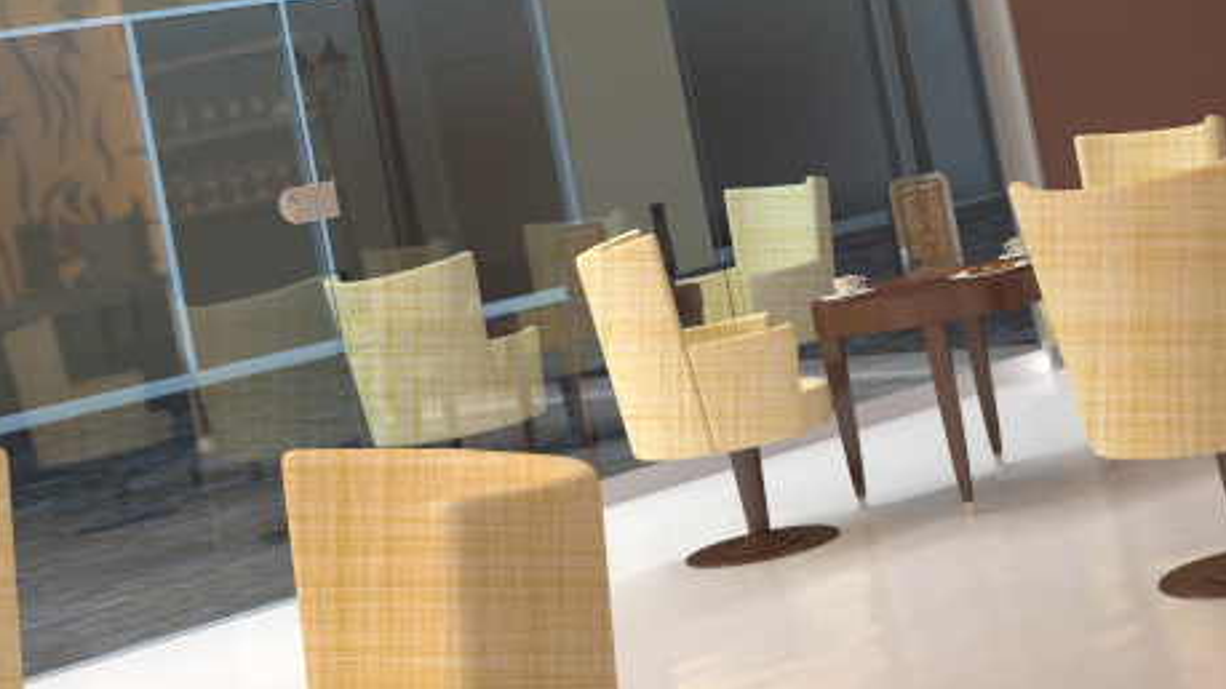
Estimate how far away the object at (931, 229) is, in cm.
755.2
